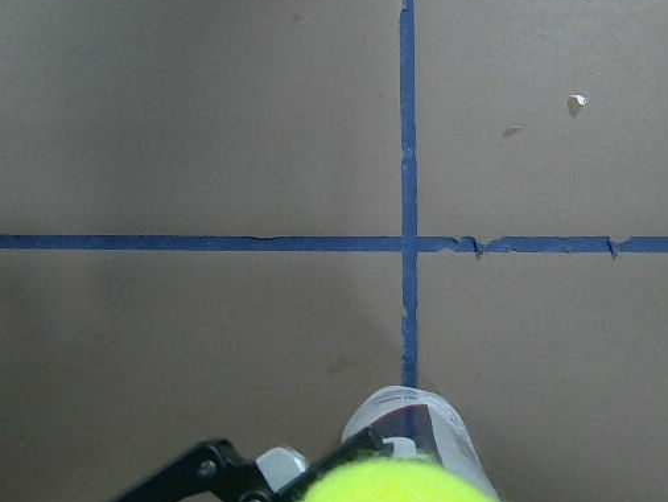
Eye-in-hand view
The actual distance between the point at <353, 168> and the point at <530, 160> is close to 11.6 cm.
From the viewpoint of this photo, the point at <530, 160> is 39.5 cm away.
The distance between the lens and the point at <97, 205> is 42.7 cm.
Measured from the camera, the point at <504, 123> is 39.9 cm away.
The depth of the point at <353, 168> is 40.8 cm.
